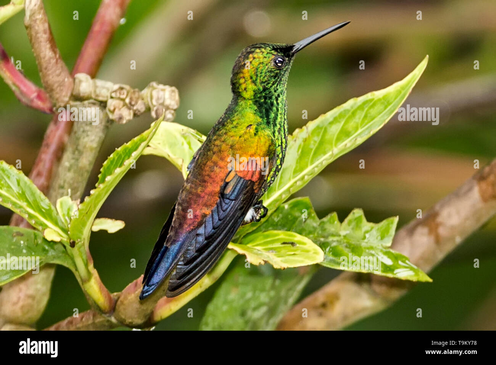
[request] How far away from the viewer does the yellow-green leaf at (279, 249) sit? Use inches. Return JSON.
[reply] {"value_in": 10.4}
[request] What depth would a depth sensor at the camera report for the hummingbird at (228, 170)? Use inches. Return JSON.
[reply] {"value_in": 10.3}
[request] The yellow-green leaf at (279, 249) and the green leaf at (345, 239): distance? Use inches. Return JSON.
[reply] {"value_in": 1.1}
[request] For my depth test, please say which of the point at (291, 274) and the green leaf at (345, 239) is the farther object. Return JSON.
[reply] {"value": "point at (291, 274)"}
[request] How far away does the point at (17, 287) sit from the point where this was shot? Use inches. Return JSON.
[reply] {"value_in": 11.2}
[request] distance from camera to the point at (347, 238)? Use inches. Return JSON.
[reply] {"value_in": 11.1}
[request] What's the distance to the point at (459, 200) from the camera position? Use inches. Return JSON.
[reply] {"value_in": 12.6}
